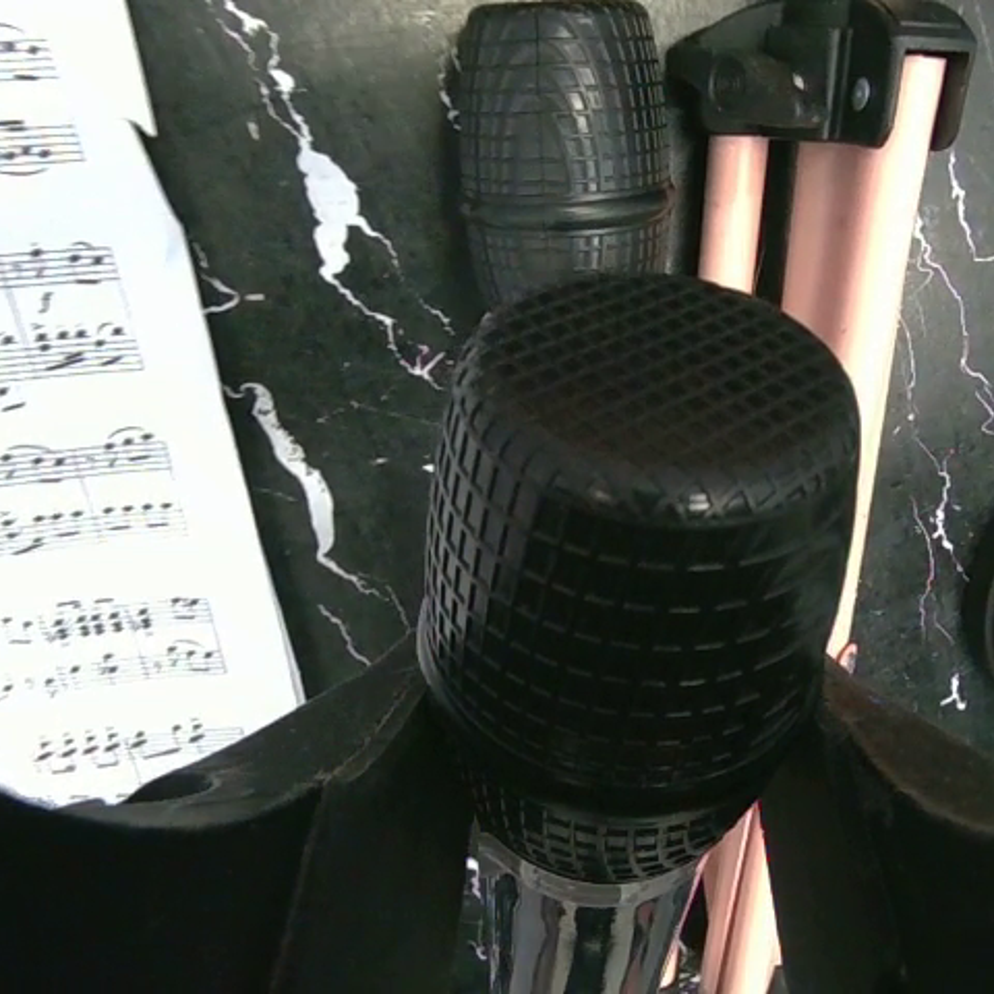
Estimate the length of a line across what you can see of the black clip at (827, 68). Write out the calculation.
Physical size ~ 5.7 cm
Edge pixels: (667, 59), (967, 77)
Size in the image = sqrt((967 - 667)**2 + (77 - 59)**2) = 301 px
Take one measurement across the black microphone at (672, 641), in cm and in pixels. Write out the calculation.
Physical size ~ 4.4 cm
Edge pixels: (422, 619), (820, 655)
Size in the image = sqrt((820 - 422)**2 + (655 - 619)**2) = 400 px
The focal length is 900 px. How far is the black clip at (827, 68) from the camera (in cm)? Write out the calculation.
Distance from the camera = focal length * physical size / size in the image = 900 * 5.7 / 301 = 17.0 cm
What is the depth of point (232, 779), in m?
0.074
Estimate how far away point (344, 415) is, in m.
0.222
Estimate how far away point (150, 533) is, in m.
0.220
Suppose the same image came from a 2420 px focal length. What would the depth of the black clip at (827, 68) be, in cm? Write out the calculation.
Distance from the camera = focal length * physical size / size in the image = 2420 * 5.7 / 301 = 45.8 cm
